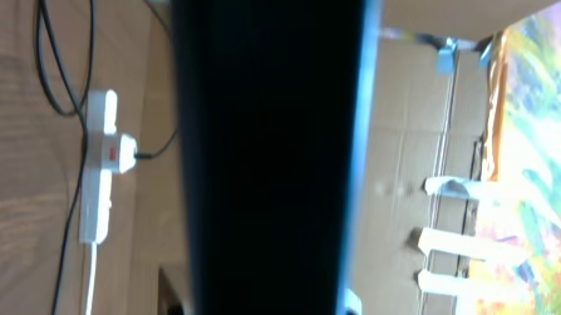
Point column 83, row 260 appears at a camera distance of 0.554 meters.
Of point column 39, row 93 and point column 388, row 172, the more distant from the viewpoint is point column 388, row 172.
In the real scene, point column 388, row 172 and point column 83, row 260 are separated by 0.738 meters, point to point.
Judging by eye, point column 390, row 267 is 1.059 meters from the camera.
Of point column 372, row 173 and point column 50, row 269, the one with the larger depth is point column 372, row 173.
Seen from the camera, point column 404, row 114 lies at a depth of 1.035 meters.
